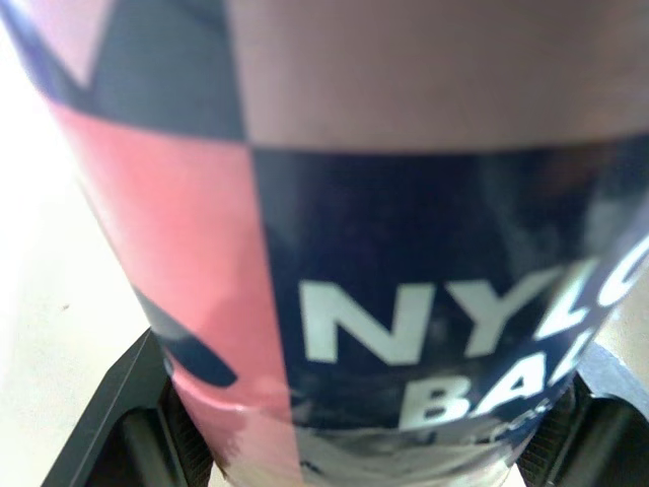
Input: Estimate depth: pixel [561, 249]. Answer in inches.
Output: 1.6 in
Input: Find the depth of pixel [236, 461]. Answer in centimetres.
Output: 6.3 cm
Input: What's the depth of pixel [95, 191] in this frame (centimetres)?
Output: 4.7 cm
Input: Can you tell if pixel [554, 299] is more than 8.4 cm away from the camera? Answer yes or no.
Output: no
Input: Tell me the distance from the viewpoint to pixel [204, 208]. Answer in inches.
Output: 1.6 in
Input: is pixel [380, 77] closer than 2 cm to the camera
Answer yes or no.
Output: no
